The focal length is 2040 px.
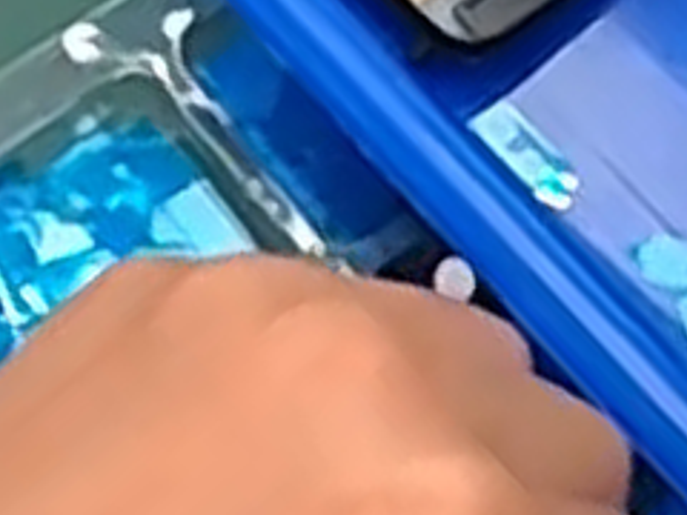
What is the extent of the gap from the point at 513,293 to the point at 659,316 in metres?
0.021

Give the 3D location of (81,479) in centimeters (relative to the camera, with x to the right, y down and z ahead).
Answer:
(-2.8, 2.4, 21.9)

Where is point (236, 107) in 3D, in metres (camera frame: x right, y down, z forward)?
(-0.016, -0.023, 0.311)

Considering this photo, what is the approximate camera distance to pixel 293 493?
8.24 inches

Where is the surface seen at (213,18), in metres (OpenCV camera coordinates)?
(-0.020, -0.037, 0.311)

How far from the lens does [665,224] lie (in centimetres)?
29.4

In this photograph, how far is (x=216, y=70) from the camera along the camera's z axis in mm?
313

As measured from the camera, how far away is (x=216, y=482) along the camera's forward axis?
0.699ft

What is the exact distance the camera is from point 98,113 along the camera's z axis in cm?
30.9

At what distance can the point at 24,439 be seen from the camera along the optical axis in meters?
0.228

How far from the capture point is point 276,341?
219 mm

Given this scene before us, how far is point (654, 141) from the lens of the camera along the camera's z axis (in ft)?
0.981

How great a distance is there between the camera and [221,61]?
1.027 ft

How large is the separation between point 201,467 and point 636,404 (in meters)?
0.090
